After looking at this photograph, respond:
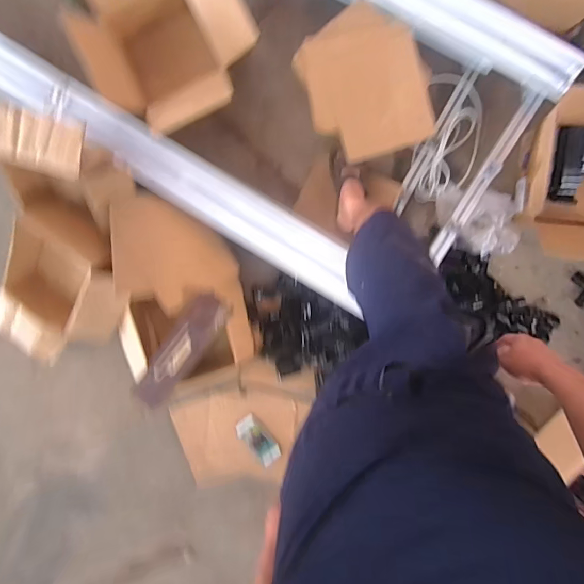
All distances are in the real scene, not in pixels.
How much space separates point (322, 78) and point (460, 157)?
0.486m

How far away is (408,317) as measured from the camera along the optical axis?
2.018 feet

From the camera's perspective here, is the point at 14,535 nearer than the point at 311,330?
No

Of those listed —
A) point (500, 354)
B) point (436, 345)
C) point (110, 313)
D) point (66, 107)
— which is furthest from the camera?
point (110, 313)

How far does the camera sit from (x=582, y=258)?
47.55 inches

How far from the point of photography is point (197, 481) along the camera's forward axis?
5.042ft

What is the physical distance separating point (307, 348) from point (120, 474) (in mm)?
901

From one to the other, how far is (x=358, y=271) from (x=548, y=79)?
2.563 feet

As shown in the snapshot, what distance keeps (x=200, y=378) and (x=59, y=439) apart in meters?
0.653

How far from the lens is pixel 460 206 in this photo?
1.140 metres

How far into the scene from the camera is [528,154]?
3.928ft

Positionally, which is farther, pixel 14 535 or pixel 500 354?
pixel 14 535

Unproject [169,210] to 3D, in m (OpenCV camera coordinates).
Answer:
(-0.360, -0.242, 1.213)

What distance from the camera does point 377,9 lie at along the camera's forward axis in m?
1.129

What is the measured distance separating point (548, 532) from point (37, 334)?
5.066 feet

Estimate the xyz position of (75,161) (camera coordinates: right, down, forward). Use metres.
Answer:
(-0.567, -0.345, 1.077)

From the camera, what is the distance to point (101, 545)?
1710mm

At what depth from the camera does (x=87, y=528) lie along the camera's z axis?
170.4 cm

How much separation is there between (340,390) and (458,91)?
3.432 ft

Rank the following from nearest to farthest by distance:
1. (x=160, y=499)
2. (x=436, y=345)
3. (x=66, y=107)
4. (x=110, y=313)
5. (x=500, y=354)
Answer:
(x=436, y=345), (x=500, y=354), (x=66, y=107), (x=110, y=313), (x=160, y=499)

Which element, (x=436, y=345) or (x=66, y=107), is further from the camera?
(x=66, y=107)

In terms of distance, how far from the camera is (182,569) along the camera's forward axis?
5.337 ft

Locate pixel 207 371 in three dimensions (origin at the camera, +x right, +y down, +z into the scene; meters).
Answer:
(-0.281, 0.261, 1.397)
